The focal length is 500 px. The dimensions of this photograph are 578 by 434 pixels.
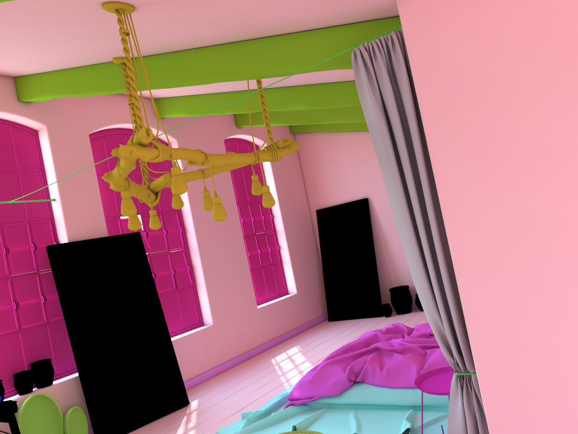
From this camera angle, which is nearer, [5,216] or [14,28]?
[14,28]

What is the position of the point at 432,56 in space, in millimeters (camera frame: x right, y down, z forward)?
(783, -903, 2727)

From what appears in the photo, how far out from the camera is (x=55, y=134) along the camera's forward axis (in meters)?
5.92

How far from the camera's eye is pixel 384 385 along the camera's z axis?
4.67 metres

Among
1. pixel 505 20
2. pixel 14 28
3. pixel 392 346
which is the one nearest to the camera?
pixel 505 20

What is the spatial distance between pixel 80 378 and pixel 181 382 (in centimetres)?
120

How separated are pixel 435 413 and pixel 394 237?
5.25 meters

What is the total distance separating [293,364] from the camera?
22.9ft

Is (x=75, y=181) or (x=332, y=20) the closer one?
(x=332, y=20)

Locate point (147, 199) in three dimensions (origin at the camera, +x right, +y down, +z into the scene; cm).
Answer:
(-123, -21, 437)

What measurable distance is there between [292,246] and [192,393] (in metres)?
3.71

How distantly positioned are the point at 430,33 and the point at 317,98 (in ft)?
10.2

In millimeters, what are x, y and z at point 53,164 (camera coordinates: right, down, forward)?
(-2741, -676, 5837)

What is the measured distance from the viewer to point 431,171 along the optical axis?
2.98 meters

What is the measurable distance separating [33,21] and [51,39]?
486 mm

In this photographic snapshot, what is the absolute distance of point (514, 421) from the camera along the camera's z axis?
2.65 metres

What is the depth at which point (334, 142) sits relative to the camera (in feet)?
32.3

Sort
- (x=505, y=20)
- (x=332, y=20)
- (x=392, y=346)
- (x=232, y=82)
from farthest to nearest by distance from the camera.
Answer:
1. (x=232, y=82)
2. (x=392, y=346)
3. (x=332, y=20)
4. (x=505, y=20)

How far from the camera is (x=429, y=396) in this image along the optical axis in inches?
173

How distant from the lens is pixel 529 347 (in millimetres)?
2578

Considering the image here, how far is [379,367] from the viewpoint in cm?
481

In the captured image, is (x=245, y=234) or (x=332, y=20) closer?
(x=332, y=20)

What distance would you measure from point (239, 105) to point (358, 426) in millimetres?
4076
